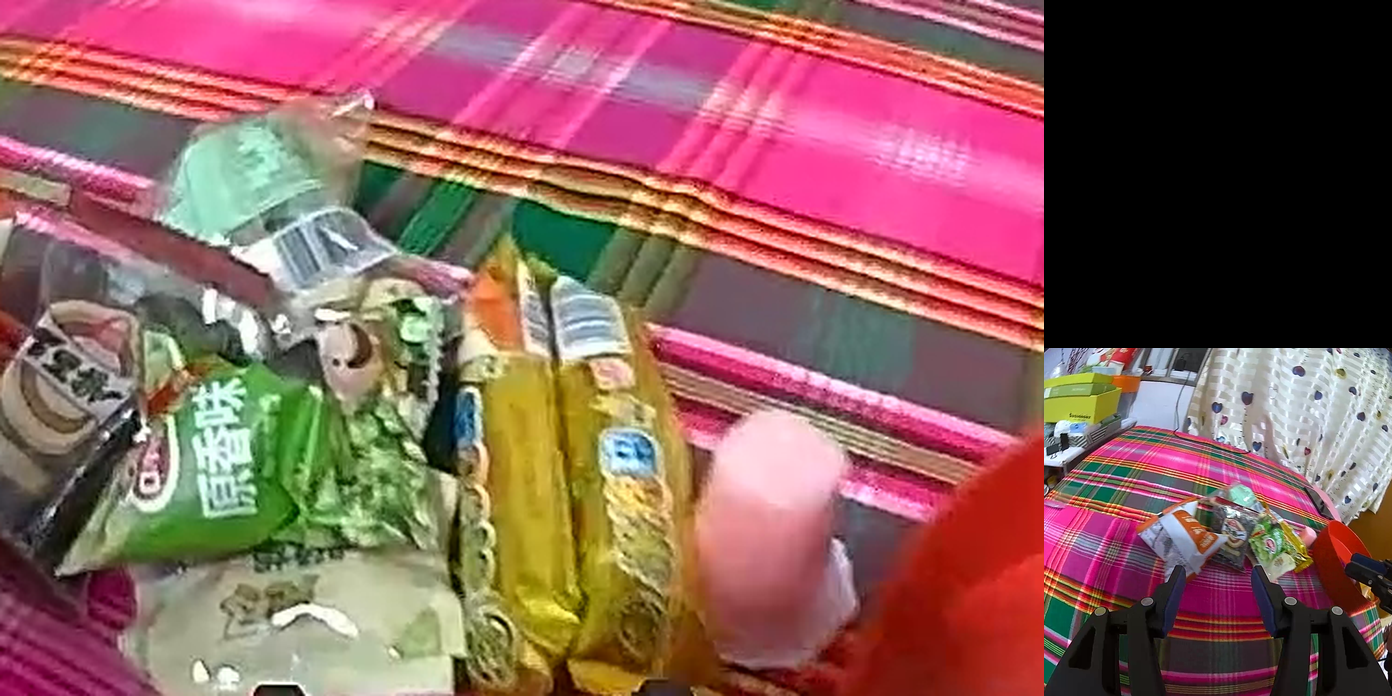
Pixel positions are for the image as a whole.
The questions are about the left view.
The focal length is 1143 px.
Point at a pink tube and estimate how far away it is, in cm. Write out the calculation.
Pixel: (774, 511)
Endpoints: (694, 544), (839, 536)
Size in the image = sqrt((839 - 694)^2 + (544 - 536)^2) = 145 px
Actual size ≈ 3.0 cm
Distance = focal length * actual size / size in the image = 1143 * 3.0 / 145 = 23.6 cm
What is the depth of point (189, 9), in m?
0.467
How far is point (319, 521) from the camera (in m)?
0.222
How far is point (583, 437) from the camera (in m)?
0.246
